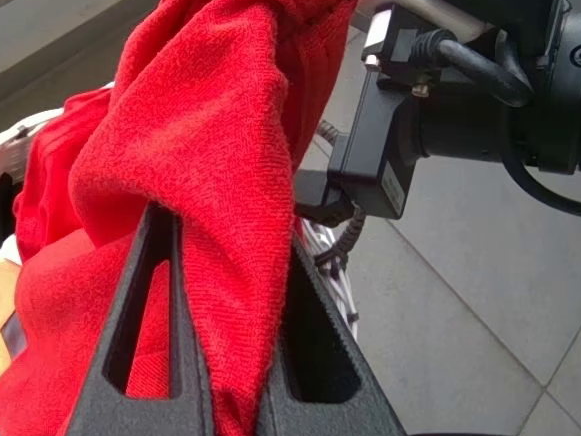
**Need depth of the point at (553, 52) from the camera.**
Depth: 26.7 cm.

**The point at (400, 364) vs the point at (460, 226): is the first one farther from the camera? Answer yes or no.**
no

**What's the depth to the point at (474, 363)?**
Its depth is about 105.9 cm.

**how far away is the point at (553, 52) from the point at (24, 6)**
Around 58.0 cm.

**i need the depth for the point at (501, 323)**
111.4 cm or so.

**In this picture, how far from the camera is the point at (24, 6)?**
Roughly 66.9 cm from the viewpoint.

**How much distance separates the camera from the point at (469, 328)?**
107.9 cm, roughly.

